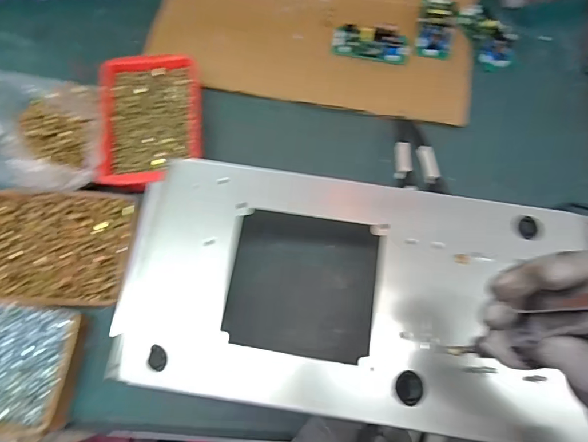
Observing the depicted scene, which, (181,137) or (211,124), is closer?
(181,137)

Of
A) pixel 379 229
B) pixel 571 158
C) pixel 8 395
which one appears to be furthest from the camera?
pixel 571 158

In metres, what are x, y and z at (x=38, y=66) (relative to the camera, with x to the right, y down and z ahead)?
(-0.421, -0.255, 0.663)

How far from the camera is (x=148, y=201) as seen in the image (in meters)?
0.414

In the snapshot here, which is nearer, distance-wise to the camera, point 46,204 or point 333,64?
point 46,204

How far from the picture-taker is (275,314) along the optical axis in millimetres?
522

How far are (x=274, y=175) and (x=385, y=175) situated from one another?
0.250 m

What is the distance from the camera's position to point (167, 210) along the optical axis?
40.4 cm

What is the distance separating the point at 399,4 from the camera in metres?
0.682

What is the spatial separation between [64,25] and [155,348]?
1.995 ft

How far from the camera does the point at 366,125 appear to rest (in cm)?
63.8

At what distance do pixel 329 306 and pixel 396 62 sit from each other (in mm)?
399

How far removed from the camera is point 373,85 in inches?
25.26

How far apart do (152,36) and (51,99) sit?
0.186 metres

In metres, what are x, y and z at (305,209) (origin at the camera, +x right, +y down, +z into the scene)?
(0.012, -0.012, 0.445)

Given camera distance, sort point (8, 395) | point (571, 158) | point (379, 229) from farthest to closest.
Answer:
point (571, 158) → point (8, 395) → point (379, 229)

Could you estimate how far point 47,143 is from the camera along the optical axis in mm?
551

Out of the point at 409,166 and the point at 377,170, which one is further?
the point at 377,170

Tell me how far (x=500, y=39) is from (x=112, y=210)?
634 mm

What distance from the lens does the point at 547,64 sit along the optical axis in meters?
0.654

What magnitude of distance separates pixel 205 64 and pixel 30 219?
13.45 inches

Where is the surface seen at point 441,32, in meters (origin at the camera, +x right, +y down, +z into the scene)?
(0.233, -0.298, 0.643)

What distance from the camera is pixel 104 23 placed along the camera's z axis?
685mm
